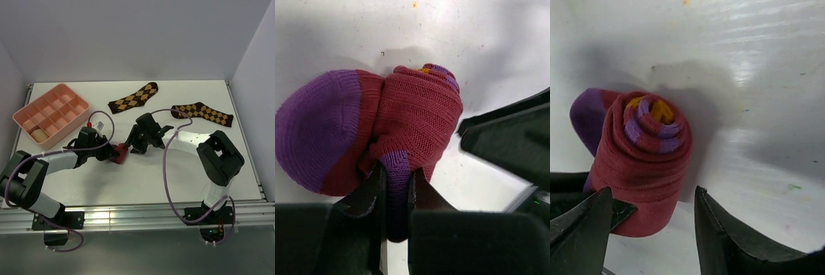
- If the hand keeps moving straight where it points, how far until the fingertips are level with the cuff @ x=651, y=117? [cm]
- About 3.4 cm along the axis.
